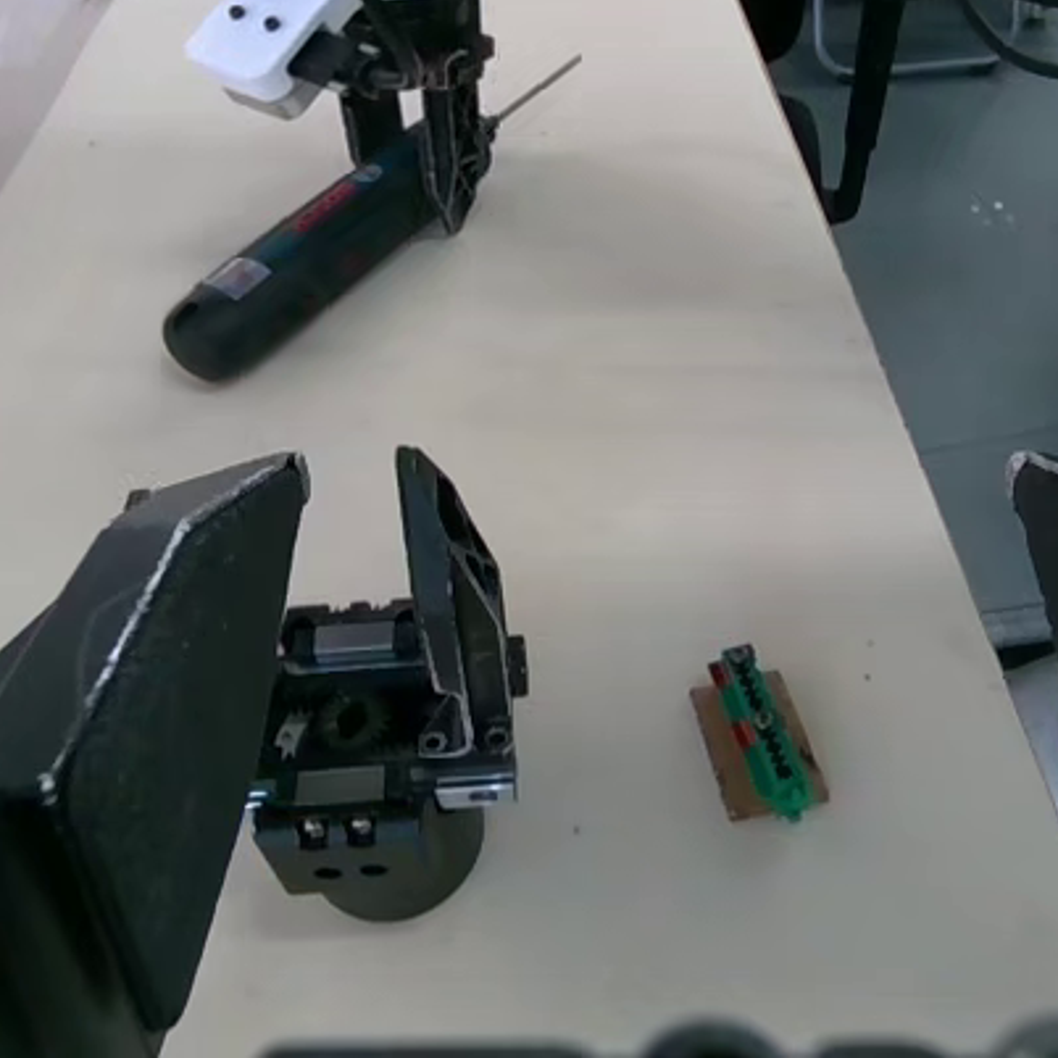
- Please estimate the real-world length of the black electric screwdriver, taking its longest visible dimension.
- roughly 12.9 centimeters
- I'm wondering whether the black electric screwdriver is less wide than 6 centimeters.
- yes
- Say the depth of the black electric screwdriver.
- roughly 38.6 centimeters
